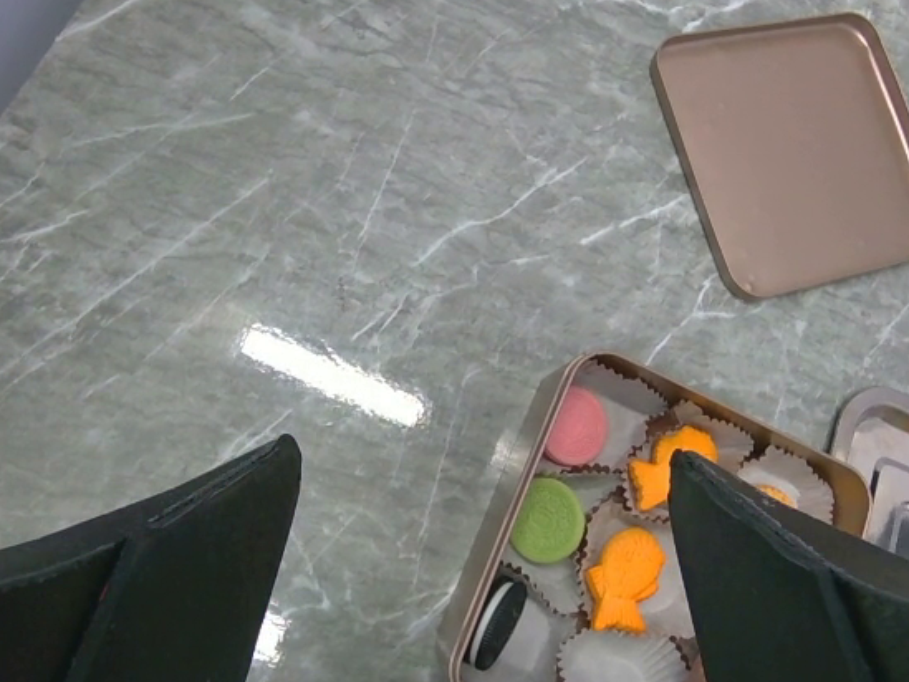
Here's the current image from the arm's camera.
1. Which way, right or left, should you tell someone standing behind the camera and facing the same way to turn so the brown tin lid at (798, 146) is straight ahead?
Right.
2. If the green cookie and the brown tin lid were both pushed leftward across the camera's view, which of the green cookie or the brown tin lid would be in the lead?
The green cookie.
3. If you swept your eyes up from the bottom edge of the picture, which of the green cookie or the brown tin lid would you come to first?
The green cookie.
